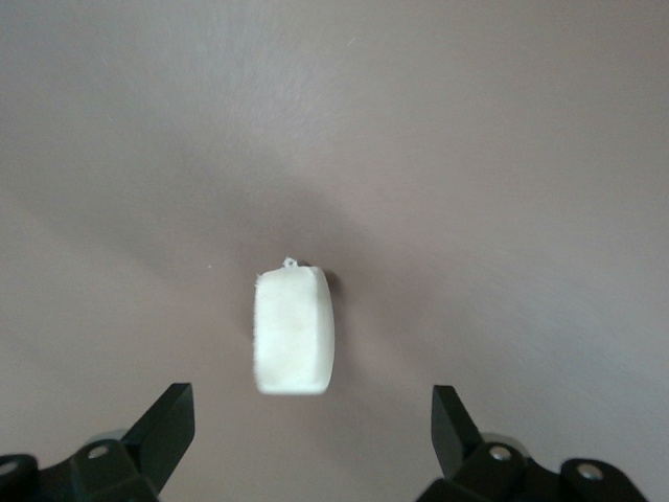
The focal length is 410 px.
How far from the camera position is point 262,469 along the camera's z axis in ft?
0.865

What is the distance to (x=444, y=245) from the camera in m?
0.229

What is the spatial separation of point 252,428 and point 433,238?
0.165 meters

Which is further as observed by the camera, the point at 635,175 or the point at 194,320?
the point at 194,320

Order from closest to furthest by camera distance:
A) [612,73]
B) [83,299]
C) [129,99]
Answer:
1. [612,73]
2. [129,99]
3. [83,299]

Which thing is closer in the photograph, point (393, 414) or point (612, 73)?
point (612, 73)

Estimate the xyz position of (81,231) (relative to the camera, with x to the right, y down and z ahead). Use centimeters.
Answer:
(-16.0, -1.5, 25.0)

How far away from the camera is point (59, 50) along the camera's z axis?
0.234 m

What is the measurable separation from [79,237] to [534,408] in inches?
11.67

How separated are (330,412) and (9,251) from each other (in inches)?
9.01

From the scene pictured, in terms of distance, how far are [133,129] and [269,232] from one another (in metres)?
0.101

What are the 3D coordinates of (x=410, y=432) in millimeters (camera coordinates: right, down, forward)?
(45, 109, 250)

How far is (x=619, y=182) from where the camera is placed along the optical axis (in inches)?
8.47

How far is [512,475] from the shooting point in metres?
0.096

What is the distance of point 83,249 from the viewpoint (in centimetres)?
25.2

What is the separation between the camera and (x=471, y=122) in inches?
8.57

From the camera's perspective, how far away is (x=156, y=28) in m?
0.226

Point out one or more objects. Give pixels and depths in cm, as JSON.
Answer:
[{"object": "bun", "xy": [295, 329], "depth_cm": 20.7}]
